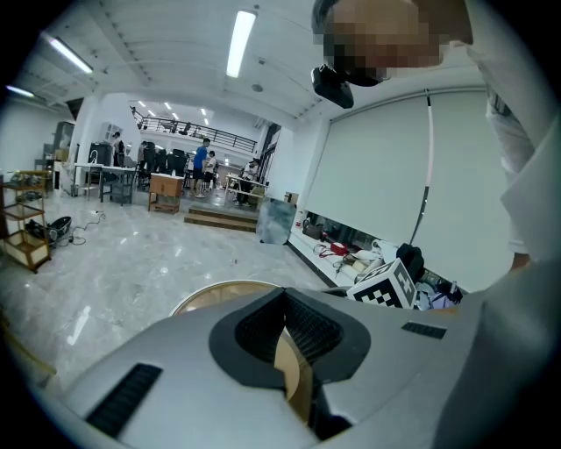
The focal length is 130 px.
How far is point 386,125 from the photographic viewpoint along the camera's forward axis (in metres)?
1.161

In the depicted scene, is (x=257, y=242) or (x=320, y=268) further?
(x=257, y=242)

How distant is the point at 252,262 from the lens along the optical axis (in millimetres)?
1582

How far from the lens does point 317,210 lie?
2132 millimetres

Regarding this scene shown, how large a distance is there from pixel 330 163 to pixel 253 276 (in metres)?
2.011

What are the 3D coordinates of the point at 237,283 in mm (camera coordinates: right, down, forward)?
(-199, 276, 566)

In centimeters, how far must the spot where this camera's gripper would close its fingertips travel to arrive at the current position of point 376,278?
11.8

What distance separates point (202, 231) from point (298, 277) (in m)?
1.635

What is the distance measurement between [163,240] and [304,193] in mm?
2255

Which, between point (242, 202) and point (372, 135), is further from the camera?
point (242, 202)

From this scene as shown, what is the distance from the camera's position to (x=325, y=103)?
1801 mm

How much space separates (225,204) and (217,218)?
0.798 meters

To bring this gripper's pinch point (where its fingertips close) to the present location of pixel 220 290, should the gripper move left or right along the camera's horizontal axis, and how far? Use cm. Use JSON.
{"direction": "left", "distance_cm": 26.5}

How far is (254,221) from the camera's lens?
2.974 m

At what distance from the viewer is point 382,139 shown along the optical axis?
1227 mm

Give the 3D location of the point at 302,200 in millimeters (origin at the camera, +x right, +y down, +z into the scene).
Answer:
(387, -419, 2338)

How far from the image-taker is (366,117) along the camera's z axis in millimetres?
1397

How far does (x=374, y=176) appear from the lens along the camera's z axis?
1.339 meters

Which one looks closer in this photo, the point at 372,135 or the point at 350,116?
the point at 372,135

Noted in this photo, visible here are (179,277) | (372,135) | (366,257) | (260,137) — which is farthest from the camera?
(260,137)

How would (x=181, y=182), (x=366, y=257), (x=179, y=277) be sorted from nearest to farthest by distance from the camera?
1. (x=179, y=277)
2. (x=366, y=257)
3. (x=181, y=182)

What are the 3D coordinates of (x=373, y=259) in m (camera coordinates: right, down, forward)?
(0.818, 0.313, 1.017)

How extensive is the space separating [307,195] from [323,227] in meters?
0.705

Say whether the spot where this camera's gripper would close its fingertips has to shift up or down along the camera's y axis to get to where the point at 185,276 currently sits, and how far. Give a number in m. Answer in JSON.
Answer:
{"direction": "down", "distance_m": 0.416}

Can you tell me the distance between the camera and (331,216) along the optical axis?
187.1cm

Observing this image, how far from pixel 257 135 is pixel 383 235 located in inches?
211.13

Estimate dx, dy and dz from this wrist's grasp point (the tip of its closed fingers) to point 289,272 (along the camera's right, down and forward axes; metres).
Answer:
(0.099, 0.556, 1.498)
